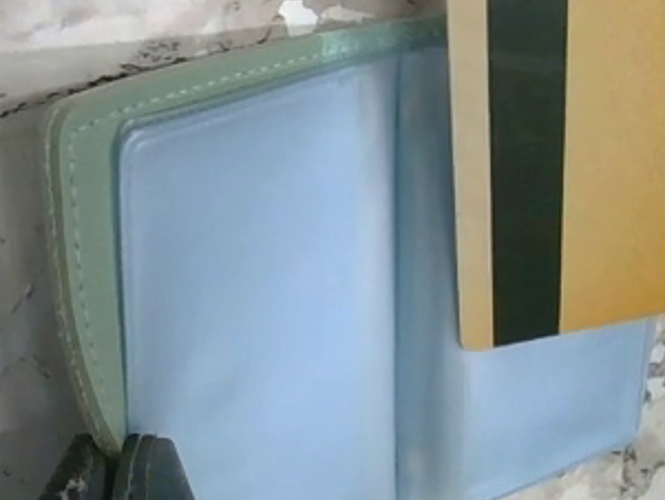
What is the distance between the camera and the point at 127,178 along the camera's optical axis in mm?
133

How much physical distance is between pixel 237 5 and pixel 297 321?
0.172 ft

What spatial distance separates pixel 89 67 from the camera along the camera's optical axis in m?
0.137

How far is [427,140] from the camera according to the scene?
0.175 meters

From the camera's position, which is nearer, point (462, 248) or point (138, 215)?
point (138, 215)

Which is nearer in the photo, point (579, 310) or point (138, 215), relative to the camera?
point (138, 215)

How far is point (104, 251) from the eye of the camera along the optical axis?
0.132m

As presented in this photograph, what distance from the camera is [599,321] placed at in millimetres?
188

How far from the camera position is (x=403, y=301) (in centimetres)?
18.5

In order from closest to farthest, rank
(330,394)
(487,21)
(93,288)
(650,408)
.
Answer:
(93,288) → (487,21) → (330,394) → (650,408)

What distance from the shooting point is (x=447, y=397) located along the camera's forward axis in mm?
193

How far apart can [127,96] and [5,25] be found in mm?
19

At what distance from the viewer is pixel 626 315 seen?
18.9 cm

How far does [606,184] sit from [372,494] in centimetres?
7.3

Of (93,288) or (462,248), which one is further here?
(462,248)

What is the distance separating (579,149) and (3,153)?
3.74 inches

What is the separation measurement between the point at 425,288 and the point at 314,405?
0.031 metres

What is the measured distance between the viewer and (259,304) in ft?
0.516

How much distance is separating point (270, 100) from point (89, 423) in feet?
0.186

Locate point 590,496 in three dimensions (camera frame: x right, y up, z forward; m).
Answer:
(0.068, -0.067, 0.266)

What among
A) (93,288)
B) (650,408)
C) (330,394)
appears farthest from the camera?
(650,408)

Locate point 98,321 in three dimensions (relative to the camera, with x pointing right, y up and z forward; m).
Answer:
(-0.033, -0.010, 0.132)

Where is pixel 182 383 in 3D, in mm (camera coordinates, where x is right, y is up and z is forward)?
(-24, -21, 148)
